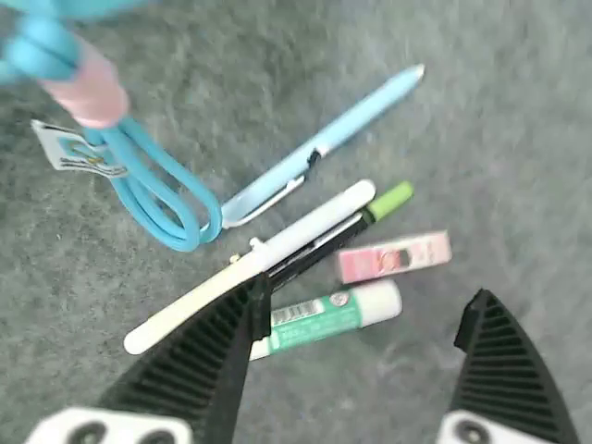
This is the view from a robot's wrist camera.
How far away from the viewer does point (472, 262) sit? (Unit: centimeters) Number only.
23.6
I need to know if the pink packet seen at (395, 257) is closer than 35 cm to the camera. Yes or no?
yes
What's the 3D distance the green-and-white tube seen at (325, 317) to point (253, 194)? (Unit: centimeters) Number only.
6.9
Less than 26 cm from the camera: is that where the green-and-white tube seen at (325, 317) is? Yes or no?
yes
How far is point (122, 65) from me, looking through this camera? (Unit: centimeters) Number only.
19.6
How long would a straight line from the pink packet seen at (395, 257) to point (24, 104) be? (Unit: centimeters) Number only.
18.9
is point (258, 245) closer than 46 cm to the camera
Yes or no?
yes
